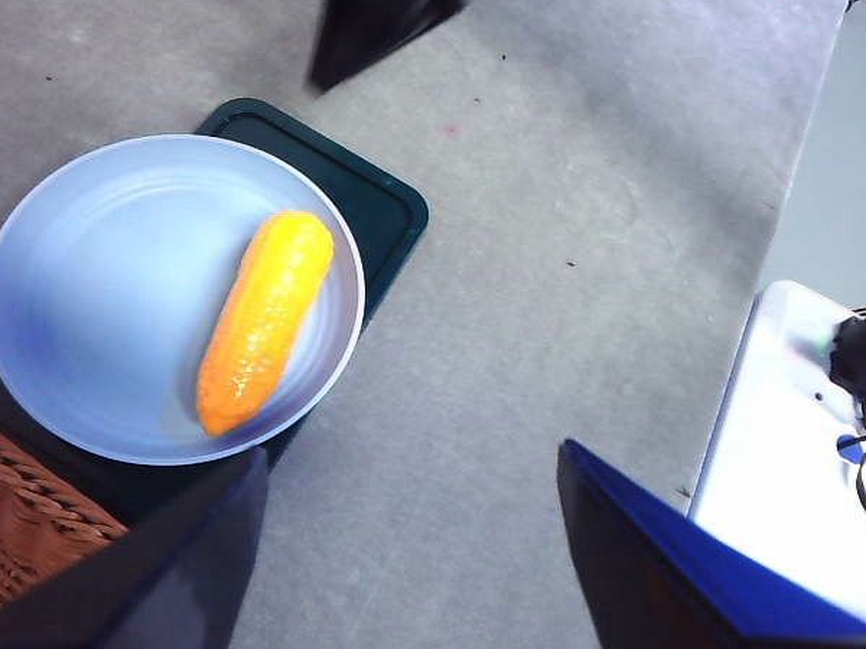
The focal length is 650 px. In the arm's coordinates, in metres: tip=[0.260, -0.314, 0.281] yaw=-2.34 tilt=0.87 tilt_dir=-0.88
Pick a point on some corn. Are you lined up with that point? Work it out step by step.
Corn: pixel (263, 318)
Spot straight below the gripper: (356, 596)
Gap right in the picture ≈ -0.059 m
Gap up in the picture ≈ 0.135 m
Picture right, in the arm's axes = (cos(yaw), sin(yaw)) = (cos(-2.34), sin(-2.34)) = (-0.696, -0.718)
Picture up, in the arm's axes = (-sin(yaw), cos(yaw)) = (0.718, -0.696)
Move = gap right × picture right + gap up × picture up = -0.059 × (-0.696, -0.718) + 0.135 × (0.718, -0.696) = (0.138, -0.052) m
Target = tip + move = (0.260, -0.314) + (0.138, -0.052) = (0.398, -0.366) m
Distance to move = √(0.138² + (-0.052)²) = 0.147 m
Lined up (within 0.02 m)? 0.147 ≥ 0.02, so no
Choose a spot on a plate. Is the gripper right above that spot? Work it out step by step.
Plate: pixel (87, 287)
Spot straight below the gripper: (356, 596)
Gap right in the picture ≈ -0.165 m
Gap up in the picture ≈ 0.163 m
Picture right, in the arm's axes = (cos(yaw), sin(yaw)) = (cos(-2.34), sin(-2.34)) = (-0.696, -0.718)
Picture up, in the arm's axes = (-sin(yaw), cos(yaw)) = (0.718, -0.696)
Move = gap right × picture right + gap up × picture up = -0.165 × (-0.696, -0.718) + 0.163 × (0.718, -0.696) = (0.232, 0.005) m
Target = tip + move = (0.260, -0.314) + (0.232, 0.005) = (0.492, -0.309) m
Distance to move = √(0.232² + 0.005²) = 0.232 m
Lined up (within 0.02 m)? 0.232 ≥ 0.02, so no
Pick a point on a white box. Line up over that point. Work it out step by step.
White box: pixel (794, 434)
Spot straight below the gripper: (356, 596)
Gap right in the picture ≈ 0.285 m
Gap up in the picture ≈ 0.101 m
Picture right, in the arm's axes = (cos(yaw), sin(yaw)) = (cos(-2.34), sin(-2.34)) = (-0.696, -0.718)
Picture up, in the arm's axes = (-sin(yaw), cos(yaw)) = (0.718, -0.696)
Move = gap right × picture right + gap up × picture up = 0.285 × (-0.696, -0.718) + 0.101 × (0.718, -0.696) = (-0.126, -0.275) m
Target = tip + move = (0.260, -0.314) + (-0.126, -0.275) = (0.134, -0.589) m
Distance to move = √((-0.126)² + (-0.275)²) = 0.302 m
Lined up before moving (within 0.02 m)? 0.302 ≥ 0.02, so no
